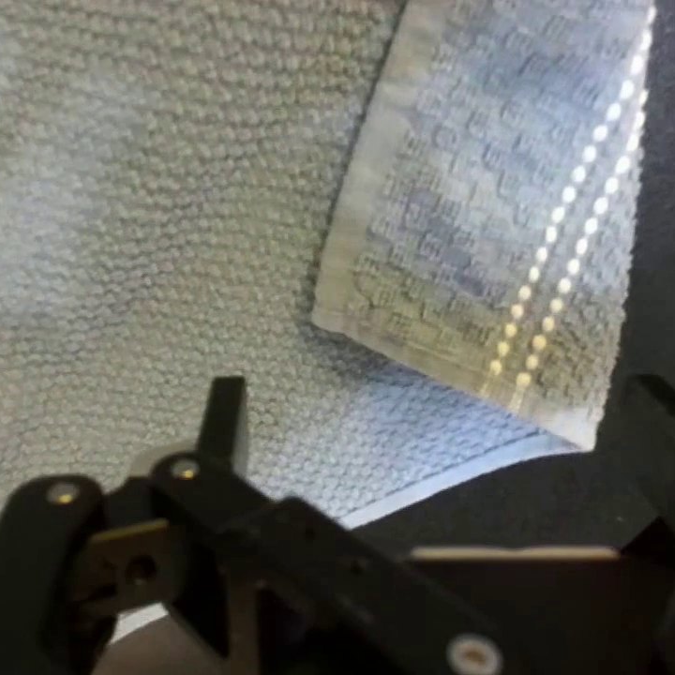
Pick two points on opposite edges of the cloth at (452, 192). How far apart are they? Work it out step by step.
Actual size ≈ 8.0 cm
Edges: (348, 172), (632, 227)
Size in pixels = sqrt((632 - 348)^2 + (227 - 172)^2) = 289 px
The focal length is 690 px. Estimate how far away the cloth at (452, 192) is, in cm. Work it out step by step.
Depth = focal length * actual size / size in pixels = 690 * 8.0 / 289 = 19.1 cm
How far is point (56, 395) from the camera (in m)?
0.21
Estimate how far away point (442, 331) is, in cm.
19.8
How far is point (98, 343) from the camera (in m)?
0.20
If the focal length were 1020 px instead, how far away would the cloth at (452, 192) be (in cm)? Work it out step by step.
Depth = focal length * actual size / size in pixels = 1020 * 8.0 / 289 = 28.2 cm
